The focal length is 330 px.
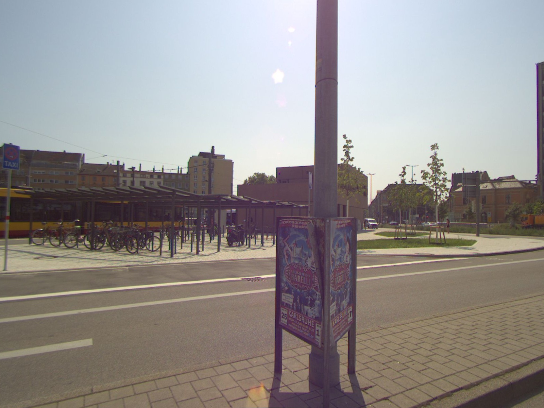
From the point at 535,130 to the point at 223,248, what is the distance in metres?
93.0

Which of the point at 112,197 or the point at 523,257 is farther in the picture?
the point at 112,197

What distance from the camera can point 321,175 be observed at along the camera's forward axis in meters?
2.62

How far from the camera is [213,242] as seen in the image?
18.6m

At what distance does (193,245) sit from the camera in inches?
662

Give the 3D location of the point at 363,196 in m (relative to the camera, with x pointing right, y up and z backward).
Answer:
(13.45, 1.13, -48.70)

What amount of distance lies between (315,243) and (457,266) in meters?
9.37

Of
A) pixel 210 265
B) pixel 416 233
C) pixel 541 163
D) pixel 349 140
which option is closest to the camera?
pixel 210 265

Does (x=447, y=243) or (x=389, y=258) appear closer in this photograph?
(x=389, y=258)

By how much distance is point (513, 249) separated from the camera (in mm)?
15234

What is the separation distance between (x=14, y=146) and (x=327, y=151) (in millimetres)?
9923

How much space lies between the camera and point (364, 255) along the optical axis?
1232 cm

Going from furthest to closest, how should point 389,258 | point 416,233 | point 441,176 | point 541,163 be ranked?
point 541,163 → point 416,233 → point 441,176 → point 389,258

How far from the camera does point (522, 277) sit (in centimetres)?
794

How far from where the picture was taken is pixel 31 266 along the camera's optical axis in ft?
31.1

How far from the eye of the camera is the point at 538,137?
78787mm

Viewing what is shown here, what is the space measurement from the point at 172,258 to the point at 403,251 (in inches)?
352

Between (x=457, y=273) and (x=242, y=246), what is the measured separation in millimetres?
10532

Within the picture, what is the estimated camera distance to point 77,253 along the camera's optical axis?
12.9m

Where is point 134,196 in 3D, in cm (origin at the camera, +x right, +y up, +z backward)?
(-628, 32, -1536)

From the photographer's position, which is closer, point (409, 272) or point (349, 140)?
point (409, 272)

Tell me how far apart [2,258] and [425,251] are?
51.2ft

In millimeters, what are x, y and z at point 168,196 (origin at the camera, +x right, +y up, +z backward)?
(-4493, 309, -14541)
